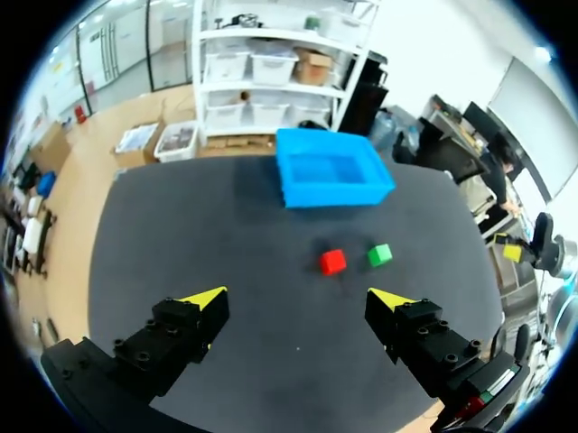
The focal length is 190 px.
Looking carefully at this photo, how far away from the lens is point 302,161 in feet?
1.404

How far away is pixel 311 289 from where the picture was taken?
0.290 metres

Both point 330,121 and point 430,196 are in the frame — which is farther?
point 330,121

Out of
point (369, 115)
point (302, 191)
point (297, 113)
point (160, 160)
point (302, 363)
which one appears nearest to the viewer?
point (302, 363)

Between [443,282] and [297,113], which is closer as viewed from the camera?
[443,282]

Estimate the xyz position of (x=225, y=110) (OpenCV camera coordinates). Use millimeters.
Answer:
(-526, -808, 1156)

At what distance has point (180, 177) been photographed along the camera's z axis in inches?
13.25

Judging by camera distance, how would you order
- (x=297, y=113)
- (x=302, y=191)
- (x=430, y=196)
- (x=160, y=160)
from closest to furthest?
(x=302, y=191) < (x=430, y=196) < (x=160, y=160) < (x=297, y=113)

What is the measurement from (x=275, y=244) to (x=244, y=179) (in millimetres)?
152

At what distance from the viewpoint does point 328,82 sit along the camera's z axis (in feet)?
4.013

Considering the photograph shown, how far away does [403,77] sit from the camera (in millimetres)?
1417

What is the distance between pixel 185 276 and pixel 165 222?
0.109 metres

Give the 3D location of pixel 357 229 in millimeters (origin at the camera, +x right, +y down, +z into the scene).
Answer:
(120, 18, 368)

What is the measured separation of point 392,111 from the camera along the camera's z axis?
157.9 centimetres

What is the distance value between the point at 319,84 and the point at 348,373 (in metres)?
1.548

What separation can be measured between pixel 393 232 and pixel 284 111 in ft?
4.245

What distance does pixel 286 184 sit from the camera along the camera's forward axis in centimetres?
31.0

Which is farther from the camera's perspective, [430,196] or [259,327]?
[430,196]

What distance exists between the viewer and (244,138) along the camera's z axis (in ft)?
4.683

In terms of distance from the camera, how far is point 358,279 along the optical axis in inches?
12.37

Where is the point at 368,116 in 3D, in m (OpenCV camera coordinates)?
(0.682, -0.991, 1.530)

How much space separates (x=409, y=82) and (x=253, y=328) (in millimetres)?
2530

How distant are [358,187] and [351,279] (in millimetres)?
164
